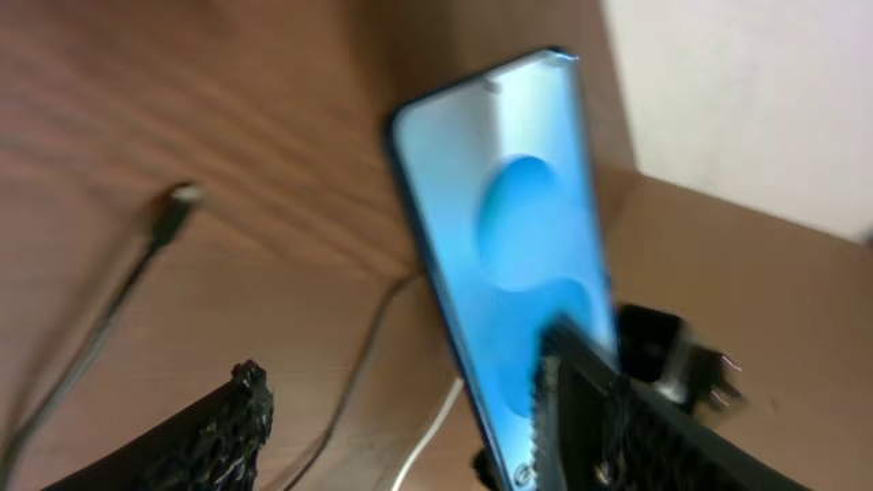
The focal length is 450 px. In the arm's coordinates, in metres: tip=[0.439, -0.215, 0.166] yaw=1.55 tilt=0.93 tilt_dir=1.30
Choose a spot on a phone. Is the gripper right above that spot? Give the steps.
Phone: at (486, 138)
Going straight down, the gripper lands at: (103, 167)
Offset right in the image ≈ 0.062 m
Offset up in the image ≈ 0.029 m
Image right, in the arm's axes = (cos(yaw), sin(yaw)) = (cos(1.55), sin(1.55)) = (0.021, 1.000)
Image up, in the arm's axes = (-sin(yaw), cos(yaw)) = (-1.000, 0.021)
Move = offset right * image right + offset up * image up = 0.062 * (0.021, 1.000) + 0.029 * (-1.000, 0.021) = (-0.028, 0.063) m
Target = tip + move = (0.439, -0.215) + (-0.028, 0.063) = (0.411, -0.152) m
Length of the move = sqrt((-0.028)^2 + 0.063^2) = 0.069 m
Lined up (within 0.02 m)? 0.069 >= 0.02, so no
